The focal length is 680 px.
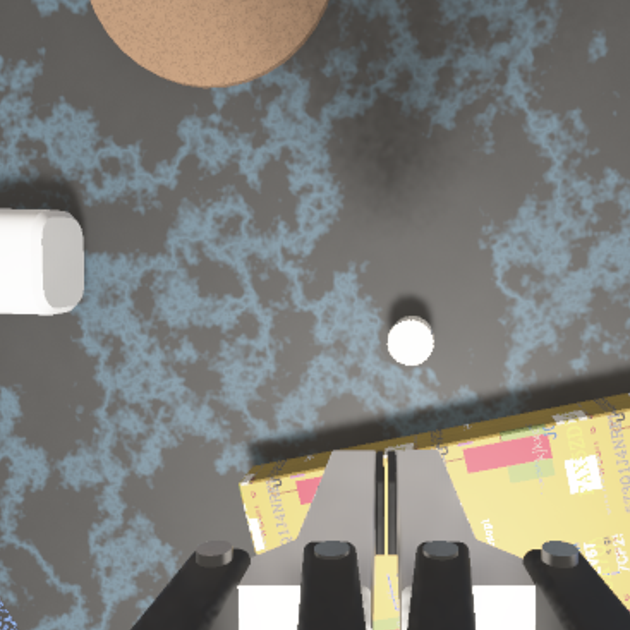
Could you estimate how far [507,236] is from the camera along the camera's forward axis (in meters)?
0.26

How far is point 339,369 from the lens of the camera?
0.28 metres

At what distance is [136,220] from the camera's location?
284mm

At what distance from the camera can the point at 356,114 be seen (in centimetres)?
26.4

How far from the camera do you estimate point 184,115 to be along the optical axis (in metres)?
0.28

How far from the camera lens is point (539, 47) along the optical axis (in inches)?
9.80

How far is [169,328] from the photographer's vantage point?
28.6 centimetres

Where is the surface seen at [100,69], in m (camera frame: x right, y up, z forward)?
(-0.085, 0.098, 0.280)

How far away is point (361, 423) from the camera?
0.904 ft
